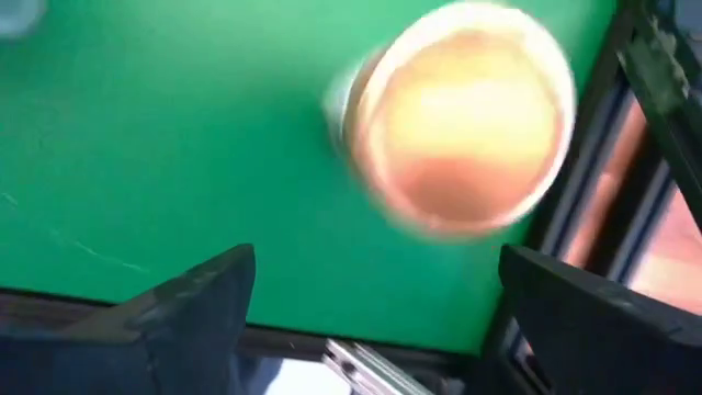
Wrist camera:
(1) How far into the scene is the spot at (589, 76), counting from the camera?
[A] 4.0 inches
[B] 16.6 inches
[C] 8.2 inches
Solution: [C] 8.2 inches
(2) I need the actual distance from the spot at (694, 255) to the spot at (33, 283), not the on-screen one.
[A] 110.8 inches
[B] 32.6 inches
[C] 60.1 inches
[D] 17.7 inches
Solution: [D] 17.7 inches
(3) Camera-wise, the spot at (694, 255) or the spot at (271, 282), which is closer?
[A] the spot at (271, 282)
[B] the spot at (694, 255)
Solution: [A] the spot at (271, 282)
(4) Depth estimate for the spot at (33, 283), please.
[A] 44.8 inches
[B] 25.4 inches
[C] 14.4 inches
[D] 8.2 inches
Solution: [D] 8.2 inches
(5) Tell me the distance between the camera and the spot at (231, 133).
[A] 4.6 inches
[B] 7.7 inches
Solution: [B] 7.7 inches
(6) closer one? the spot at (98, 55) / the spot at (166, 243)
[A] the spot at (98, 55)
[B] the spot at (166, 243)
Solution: [A] the spot at (98, 55)
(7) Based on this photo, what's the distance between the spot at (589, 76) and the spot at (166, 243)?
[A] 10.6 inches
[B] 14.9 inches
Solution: [A] 10.6 inches
